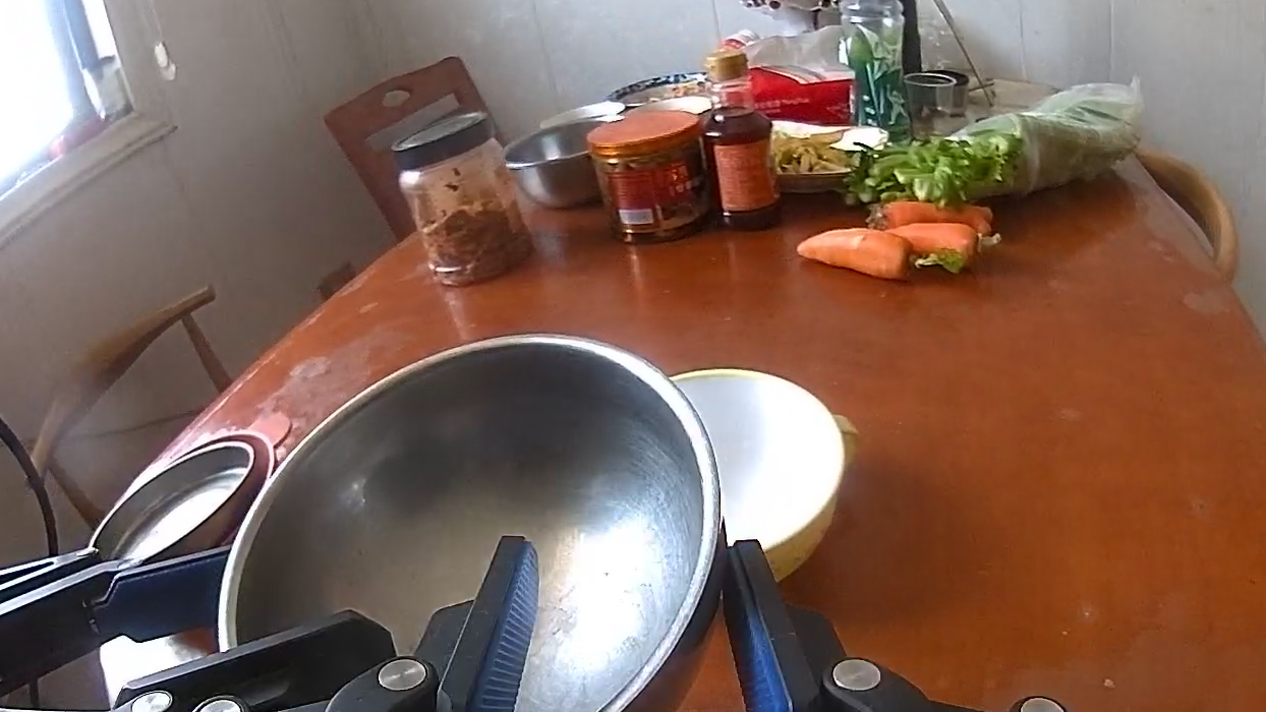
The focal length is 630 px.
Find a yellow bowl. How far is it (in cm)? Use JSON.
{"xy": [783, 451], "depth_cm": 28.1}
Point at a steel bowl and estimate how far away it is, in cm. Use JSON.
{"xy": [551, 162], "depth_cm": 59.4}
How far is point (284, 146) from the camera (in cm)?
116.3
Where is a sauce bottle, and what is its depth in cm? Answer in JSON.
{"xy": [737, 134], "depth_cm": 47.1}
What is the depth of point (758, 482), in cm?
28.9
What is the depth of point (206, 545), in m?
0.277
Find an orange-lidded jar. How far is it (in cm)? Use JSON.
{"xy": [646, 157], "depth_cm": 49.1}
